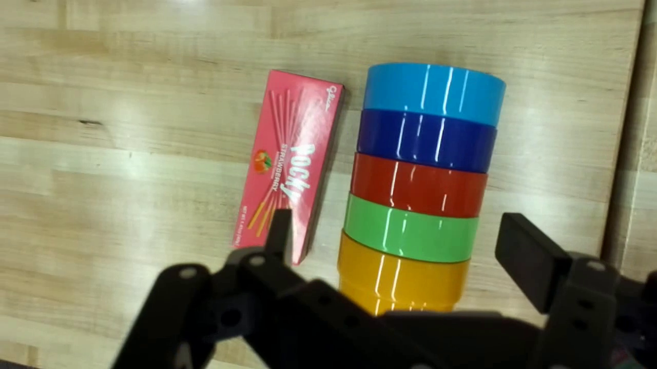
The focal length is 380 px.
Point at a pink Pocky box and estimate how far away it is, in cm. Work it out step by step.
Pixel: (295, 159)
Edge pixels: (250, 160), (324, 176)
Span in the image = sqrt((324 - 250)**2 + (176 - 160)**2) = 76 px
Real span ~ 6.1 cm
Depth = focal length * real span / span in the image = 380 * 6.1 / 76 = 30.5 cm
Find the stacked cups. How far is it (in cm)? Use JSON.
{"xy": [418, 188], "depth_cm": 20.2}
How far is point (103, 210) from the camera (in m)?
0.367
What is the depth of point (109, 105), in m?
0.354
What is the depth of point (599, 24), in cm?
27.4
